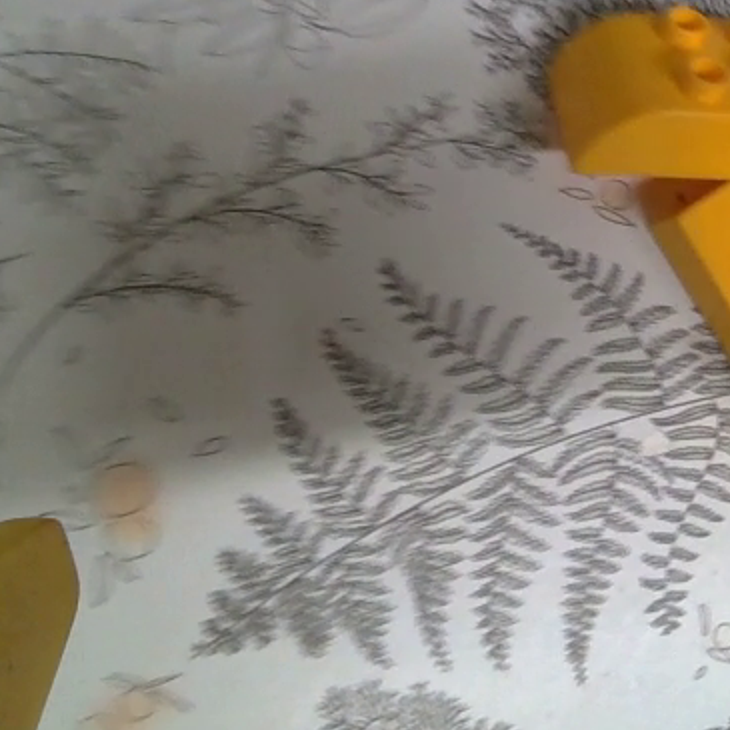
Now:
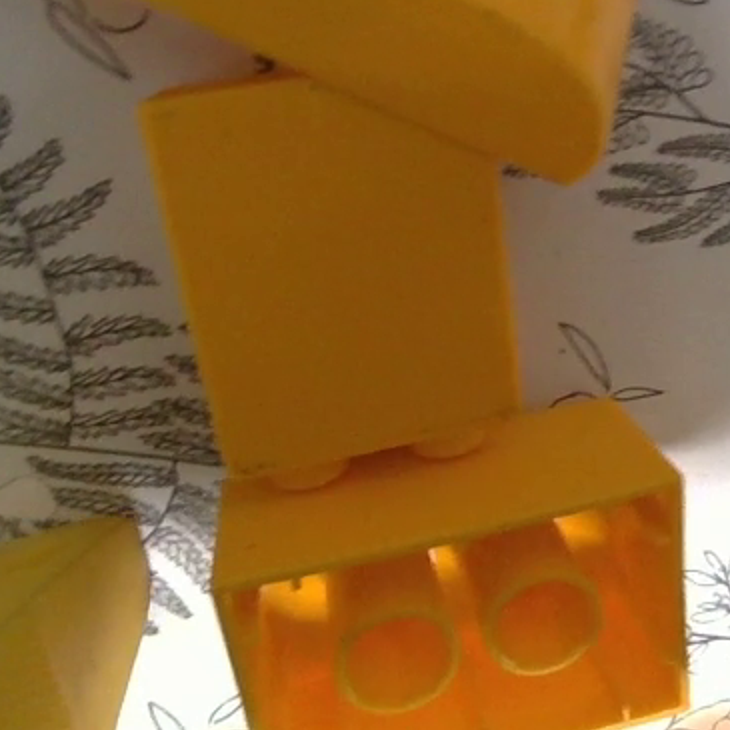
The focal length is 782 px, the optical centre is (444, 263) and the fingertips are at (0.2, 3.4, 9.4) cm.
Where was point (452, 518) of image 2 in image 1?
out of view
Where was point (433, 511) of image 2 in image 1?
out of view
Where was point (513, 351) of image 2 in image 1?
out of view
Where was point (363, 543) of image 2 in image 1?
out of view
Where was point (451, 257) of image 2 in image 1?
out of view
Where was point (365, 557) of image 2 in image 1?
out of view
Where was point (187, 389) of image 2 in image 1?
[706, 358]
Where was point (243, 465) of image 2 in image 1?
out of view
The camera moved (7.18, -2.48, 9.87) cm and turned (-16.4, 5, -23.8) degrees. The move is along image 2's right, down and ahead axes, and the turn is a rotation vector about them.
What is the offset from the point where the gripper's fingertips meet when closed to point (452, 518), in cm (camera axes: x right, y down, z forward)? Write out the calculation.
In image 1: out of view, so can't triangulate
Depth ≈ 7.7 cm
Right of the camera = (x − centre x) × depth ÷ focal length = (452 − 444) × 7.7 ÷ 782 = 0.1 cm
Down from the camera = (y − centre y) × depth ÷ focal length = (518 − 263) × 7.7 ÷ 782 = 2.5 cm
From the fingertips = (right, down, depth) − fingertips = (0.1, 2.5, 7.7) − (0.2, 3.4, 9.4) = (-0.1, -0.9, -1.7) cm
Would the fingertips close on that exact spot? maybe
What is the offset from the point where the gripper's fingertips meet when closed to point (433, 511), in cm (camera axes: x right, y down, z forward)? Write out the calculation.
In image 1: out of view, so can't triangulate
Depth ≈ 7.8 cm
Right of the camera = (x − centre x) × depth ÷ focal length = (433 − 444) × 7.8 ÷ 782 = -0.1 cm
Down from the camera = (y − centre y) × depth ÷ focal length = (511 − 263) × 7.8 ÷ 782 = 2.5 cm
From the fingertips = (right, down, depth) − fingertips = (-0.1, 2.5, 7.8) − (0.2, 3.4, 9.4) = (-0.3, -0.9, -1.6) cm
Would the fingertips close on that exact spot? maybe
